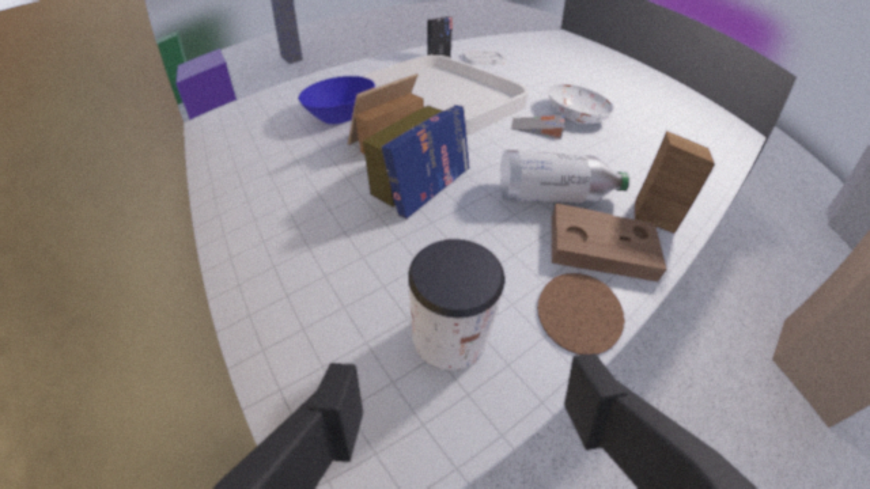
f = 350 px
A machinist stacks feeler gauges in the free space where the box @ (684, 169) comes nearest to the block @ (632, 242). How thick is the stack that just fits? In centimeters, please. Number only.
2.7

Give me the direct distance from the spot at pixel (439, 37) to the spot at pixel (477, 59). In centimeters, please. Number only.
12.7

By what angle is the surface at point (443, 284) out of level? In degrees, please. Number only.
0

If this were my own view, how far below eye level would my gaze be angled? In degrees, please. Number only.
49

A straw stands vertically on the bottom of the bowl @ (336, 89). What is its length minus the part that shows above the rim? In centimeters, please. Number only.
5.2

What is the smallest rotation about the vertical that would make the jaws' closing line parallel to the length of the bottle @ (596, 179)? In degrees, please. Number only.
1

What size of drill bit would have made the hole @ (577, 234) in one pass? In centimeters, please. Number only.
2.9

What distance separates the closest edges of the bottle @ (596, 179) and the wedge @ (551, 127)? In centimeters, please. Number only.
12.6

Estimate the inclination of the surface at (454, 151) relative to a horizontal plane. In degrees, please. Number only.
80

